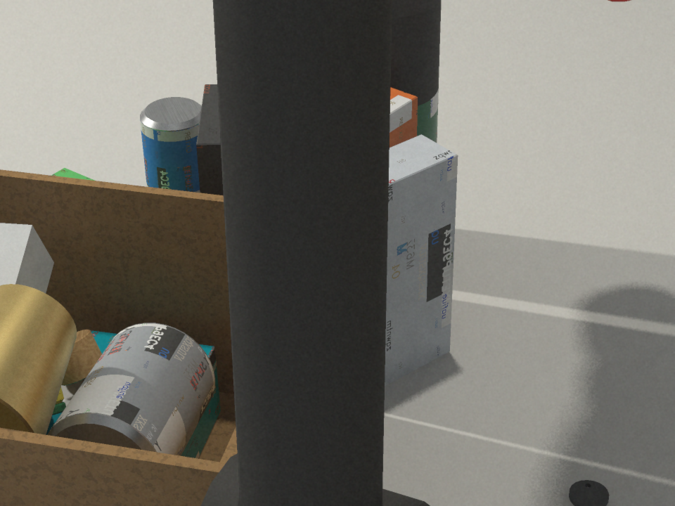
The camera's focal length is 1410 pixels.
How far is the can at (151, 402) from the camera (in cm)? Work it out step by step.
True span ≈ 7.2 cm
Opposite edges: (91, 370), (195, 426)
Apparent span = sqrt((195 - 91)^2 + (426 - 370)^2) = 118 px
Depth = focal length * true span / apparent span = 1410 * 7.2 / 118 = 86.0 cm
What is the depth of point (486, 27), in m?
1.561
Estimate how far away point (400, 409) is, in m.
1.024
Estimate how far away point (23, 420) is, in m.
0.765
